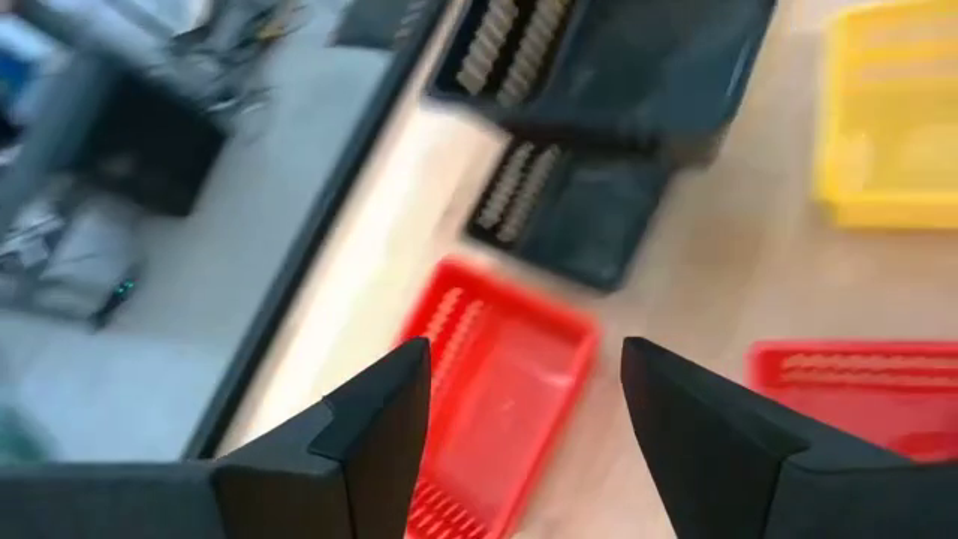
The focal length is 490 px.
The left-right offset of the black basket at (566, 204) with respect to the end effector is 50 mm right.
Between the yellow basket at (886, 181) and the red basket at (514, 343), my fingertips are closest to the red basket.
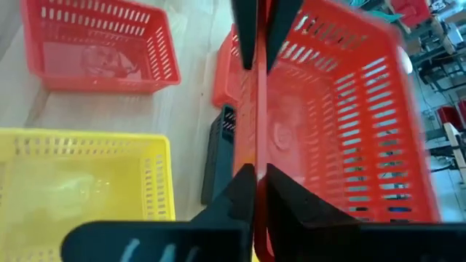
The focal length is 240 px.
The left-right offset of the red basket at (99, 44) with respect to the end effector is 184 mm left.
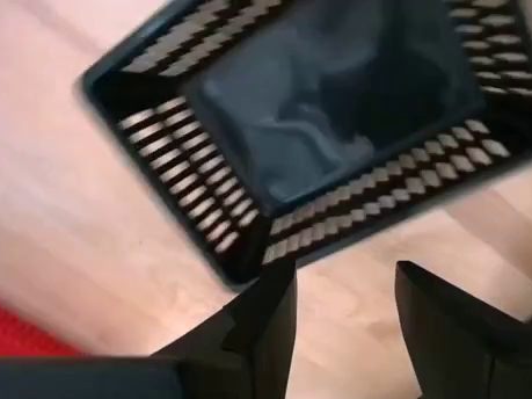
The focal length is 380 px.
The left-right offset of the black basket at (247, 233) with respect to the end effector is 51 mm left.
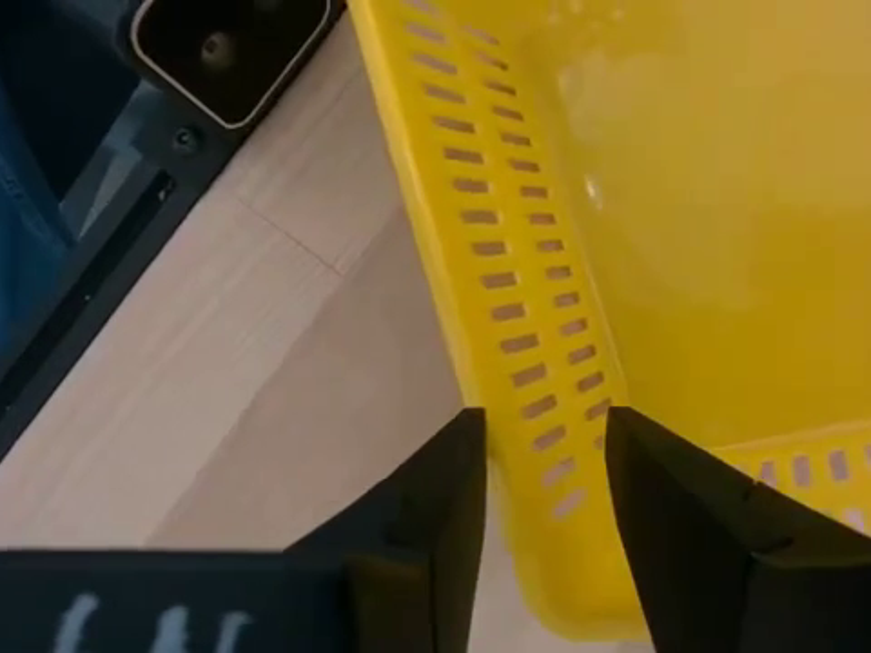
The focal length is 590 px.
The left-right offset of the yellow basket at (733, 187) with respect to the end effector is 49 mm right.
